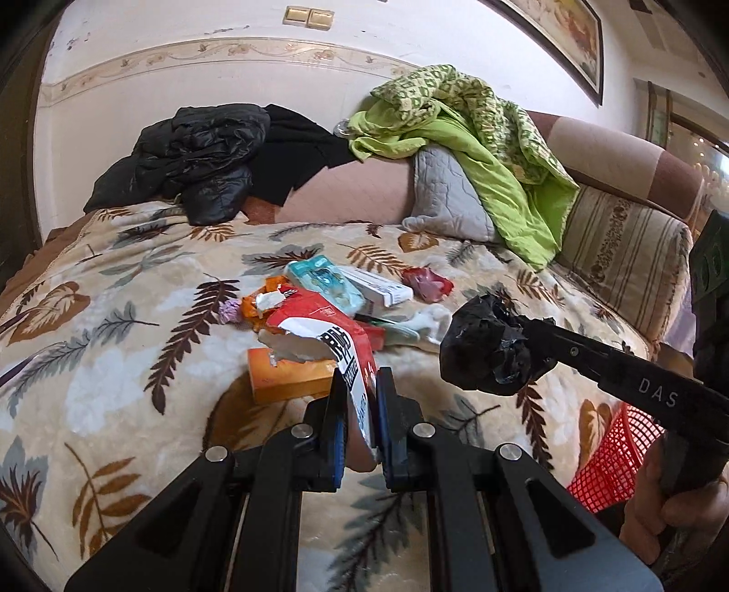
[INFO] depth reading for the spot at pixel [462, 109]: 75 cm.
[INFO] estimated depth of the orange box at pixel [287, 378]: 22 cm.
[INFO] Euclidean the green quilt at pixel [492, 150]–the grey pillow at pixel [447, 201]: 30 cm.
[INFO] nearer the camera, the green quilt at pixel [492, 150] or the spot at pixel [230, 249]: The spot at pixel [230, 249].
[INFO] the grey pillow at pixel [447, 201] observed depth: 68 cm.
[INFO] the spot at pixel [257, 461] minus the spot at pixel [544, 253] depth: -62 cm.
